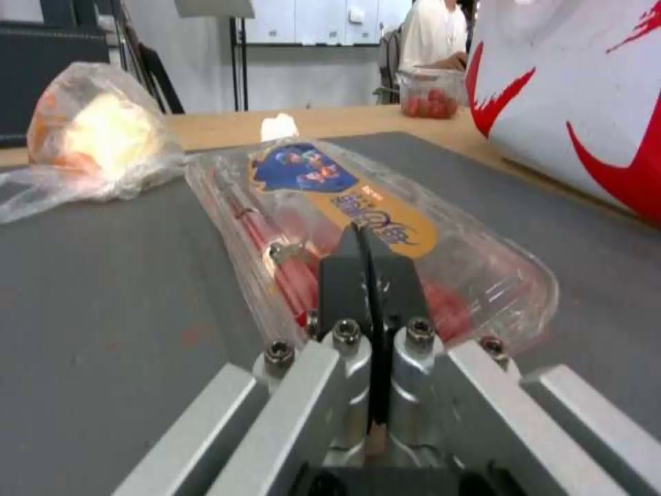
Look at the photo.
What's the camera depth reading for the surface at (188,353)? (Unit: centimetres) 14.2 cm.
From the camera's point of view, how much farther is the crumpled tissue at pixel (279,127) than the surface at (54,470)? (Unit: centimetres) 25.0 cm.
Judging from the image, how far is the surface at (560,246) from the surface at (363,317)? (Unit: centimetres) 20.0 cm.
How far do you reckon the surface at (54,470) is from the crumpled tissue at pixel (279,127)? (Unit: centimetres) 29.2 cm.
Okay, the surface at (602,283) versus the surface at (363,317): which one's closer to the camera? The surface at (363,317).
Next: the surface at (631,215) or the surface at (560,246), which is closer to the camera? The surface at (560,246).
In this picture, how far from the camera is the surface at (23,229)? (Unit: centimetres) 21.4 cm.
